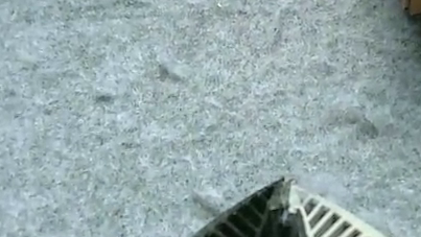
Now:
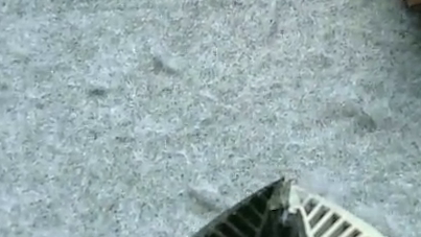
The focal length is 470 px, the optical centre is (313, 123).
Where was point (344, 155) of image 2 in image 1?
[346, 161]
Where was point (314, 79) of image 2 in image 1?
[318, 87]
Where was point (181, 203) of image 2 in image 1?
[186, 208]
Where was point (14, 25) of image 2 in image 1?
[22, 33]
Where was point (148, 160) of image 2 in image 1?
[154, 165]
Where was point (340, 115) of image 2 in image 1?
[342, 122]
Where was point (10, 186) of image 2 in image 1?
[18, 191]
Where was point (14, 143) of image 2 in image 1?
[21, 149]
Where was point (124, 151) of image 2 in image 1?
[130, 157]
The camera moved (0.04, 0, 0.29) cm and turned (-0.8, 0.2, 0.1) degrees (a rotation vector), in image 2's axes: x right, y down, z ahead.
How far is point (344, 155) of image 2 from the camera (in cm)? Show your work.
Same point in image 1: (346, 161)
Lens distortion: small
Corrected for the turn = (346, 161) rotated by (0.8, -0.2, -0.1) degrees = (344, 154)
Shift in y = 154 − 155 = -1 px, too small to triangulate
Estimated depth ≈ 16.0 cm
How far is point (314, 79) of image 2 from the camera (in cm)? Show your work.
Same point in image 1: (318, 87)
Lens distortion: small
Corrected for the turn = (318, 87) rotated by (0.8, -0.2, -0.1) degrees = (316, 80)
Shift in x = 316 − 314 = 2 px, too small to triangulate
Estimated depth ≈ 17.0 cm
